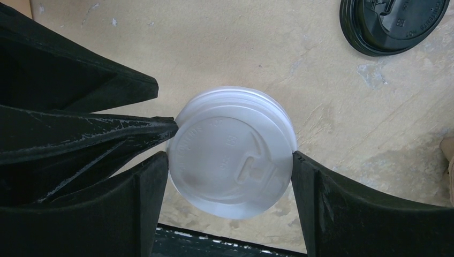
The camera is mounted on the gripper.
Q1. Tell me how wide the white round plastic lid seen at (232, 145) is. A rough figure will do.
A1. About 8 centimeters, judging by the image.

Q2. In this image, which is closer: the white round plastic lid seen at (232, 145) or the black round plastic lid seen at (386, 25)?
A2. The nearer one is the white round plastic lid.

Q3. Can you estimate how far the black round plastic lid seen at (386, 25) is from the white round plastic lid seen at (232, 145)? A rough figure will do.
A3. Looks like 19 centimeters.

